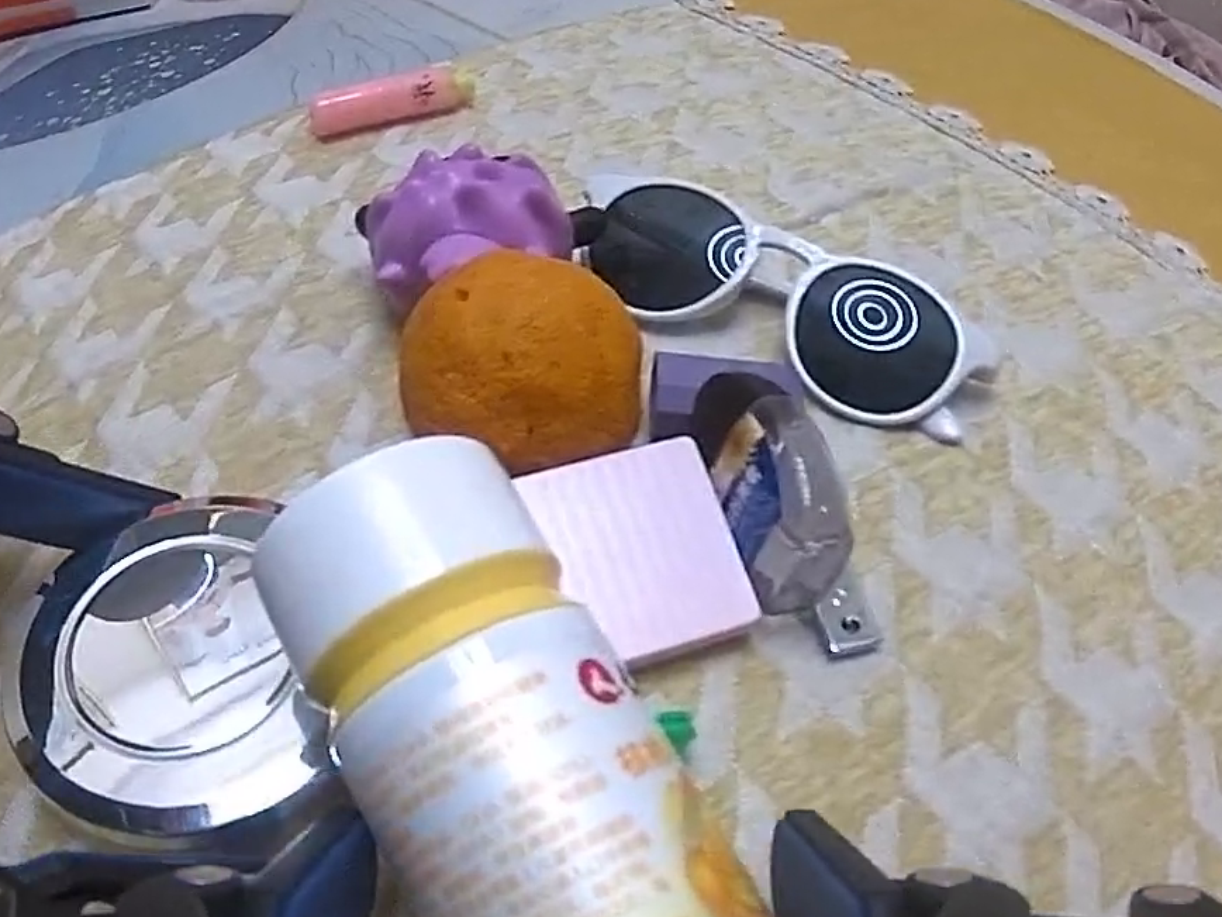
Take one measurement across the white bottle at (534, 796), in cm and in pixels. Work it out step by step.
Physical span ~ 4.0 cm
Opposite edges: (395, 873), (658, 729)
Span in the image = sqrt((658 - 395)**2 + (873 - 729)**2) = 300 px
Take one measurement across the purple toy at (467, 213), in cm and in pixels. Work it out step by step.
Physical span ~ 4.8 cm
Opposite edges: (371, 249), (550, 184)
Span in the image = sqrt((550 - 371)**2 + (249 - 184)**2) = 190 px
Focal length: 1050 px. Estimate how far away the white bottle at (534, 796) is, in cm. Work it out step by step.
Depth = focal length * physical span / span in the image = 1050 * 4.0 / 300 = 14.0 cm
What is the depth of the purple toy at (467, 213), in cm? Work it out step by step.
Depth = focal length * physical span / span in the image = 1050 * 4.8 / 190 = 26.5 cm
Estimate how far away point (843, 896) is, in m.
0.105
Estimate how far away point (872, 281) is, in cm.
26.1
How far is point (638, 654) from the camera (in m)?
0.204
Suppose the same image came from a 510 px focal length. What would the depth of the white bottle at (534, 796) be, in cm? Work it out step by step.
Depth = focal length * physical span / span in the image = 510 * 4.0 / 300 = 6.8 cm
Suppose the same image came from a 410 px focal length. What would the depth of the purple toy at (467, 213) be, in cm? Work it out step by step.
Depth = focal length * physical span / span in the image = 410 * 4.8 / 190 = 10.4 cm
